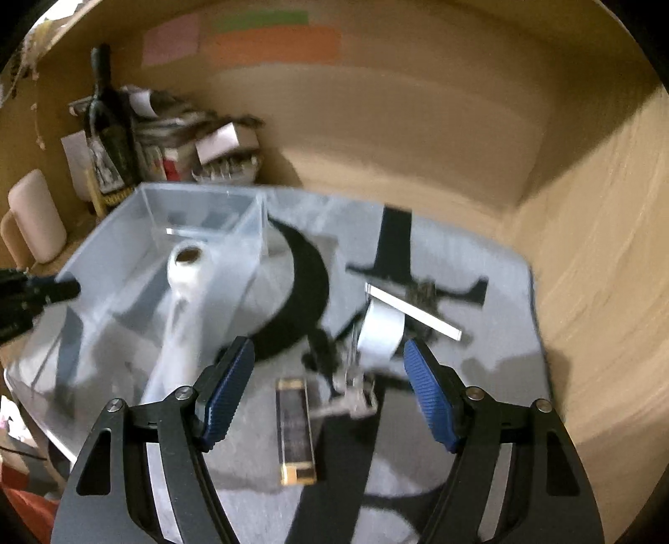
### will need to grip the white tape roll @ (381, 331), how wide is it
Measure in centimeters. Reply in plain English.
It's about 3.2 cm across.

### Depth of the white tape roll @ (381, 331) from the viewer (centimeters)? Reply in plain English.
Roughly 19.3 cm from the viewpoint.

